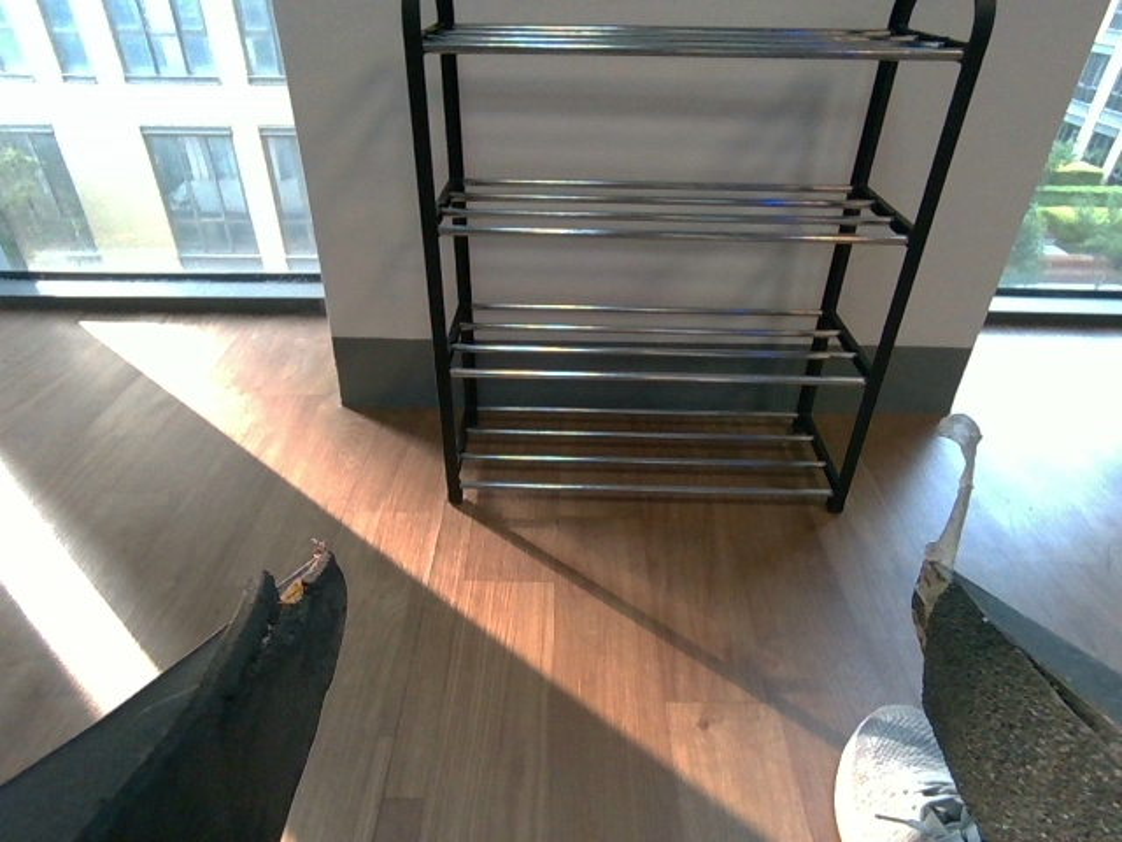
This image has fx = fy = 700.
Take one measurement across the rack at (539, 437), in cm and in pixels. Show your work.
Physical span ≈ 49.4 cm
Edge pixels: (425, 256), (921, 256)
Span in the image = 921 − 425 = 496 px
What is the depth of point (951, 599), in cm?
8.8
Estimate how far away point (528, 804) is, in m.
0.574
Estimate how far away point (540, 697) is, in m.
0.655
